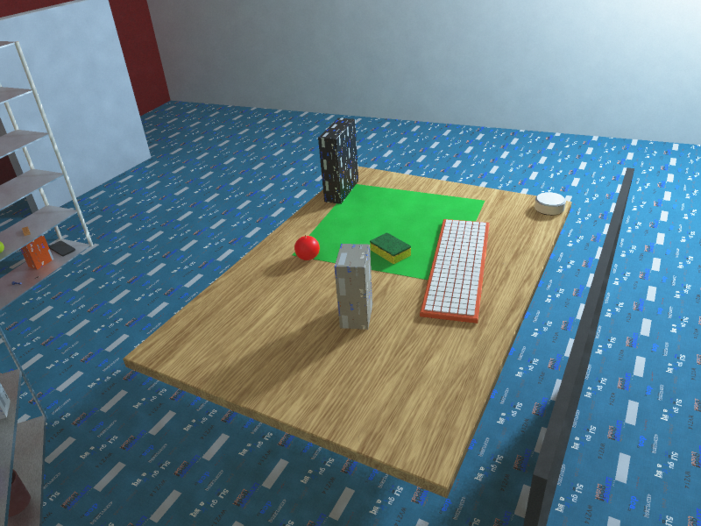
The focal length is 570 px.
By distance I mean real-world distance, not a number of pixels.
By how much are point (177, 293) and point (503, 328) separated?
168.9 centimetres

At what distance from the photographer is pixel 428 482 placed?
96.3 cm

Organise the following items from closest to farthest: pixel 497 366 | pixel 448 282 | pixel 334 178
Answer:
pixel 497 366
pixel 448 282
pixel 334 178

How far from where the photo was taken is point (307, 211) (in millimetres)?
1766

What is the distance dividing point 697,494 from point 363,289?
3.834 ft

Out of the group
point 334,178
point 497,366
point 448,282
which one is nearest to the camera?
point 497,366

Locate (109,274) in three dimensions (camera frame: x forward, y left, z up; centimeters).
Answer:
(269.8, 113.3, -5.6)

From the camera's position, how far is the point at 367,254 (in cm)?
123.6

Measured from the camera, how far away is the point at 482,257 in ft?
4.84

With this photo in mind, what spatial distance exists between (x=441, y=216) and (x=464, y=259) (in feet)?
0.83

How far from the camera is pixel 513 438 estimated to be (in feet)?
5.87

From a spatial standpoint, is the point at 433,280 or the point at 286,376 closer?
the point at 286,376

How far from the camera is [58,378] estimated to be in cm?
213.8

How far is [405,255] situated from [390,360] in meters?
0.38

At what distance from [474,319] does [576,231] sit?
1.73m

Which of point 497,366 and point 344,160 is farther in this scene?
point 344,160

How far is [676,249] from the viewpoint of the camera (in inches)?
102.05

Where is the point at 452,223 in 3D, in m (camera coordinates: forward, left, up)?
(1.616, -0.288, 0.110)

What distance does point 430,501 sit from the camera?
64.08 inches

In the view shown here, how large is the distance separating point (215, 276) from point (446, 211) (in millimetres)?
1313

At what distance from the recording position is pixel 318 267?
1507 mm

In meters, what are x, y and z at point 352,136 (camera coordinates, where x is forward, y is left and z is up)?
(1.800, -0.007, 0.398)
